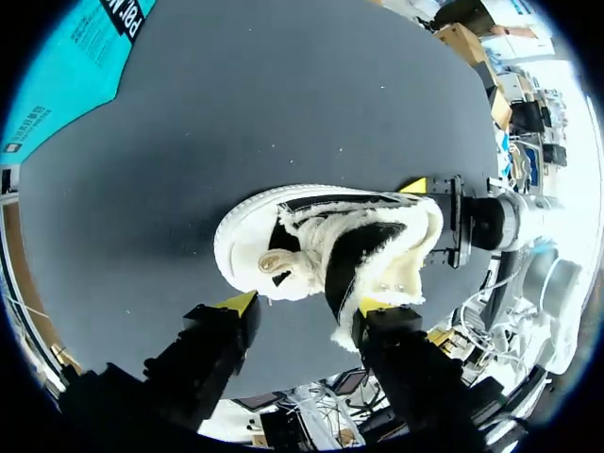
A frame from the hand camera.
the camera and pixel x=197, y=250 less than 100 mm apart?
No.
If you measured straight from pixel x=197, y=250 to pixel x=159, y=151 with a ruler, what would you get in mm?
111 mm.
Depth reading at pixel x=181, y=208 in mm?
171 mm.
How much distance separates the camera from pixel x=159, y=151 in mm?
153 mm.
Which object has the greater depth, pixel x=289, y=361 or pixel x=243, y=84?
Pixel x=289, y=361.
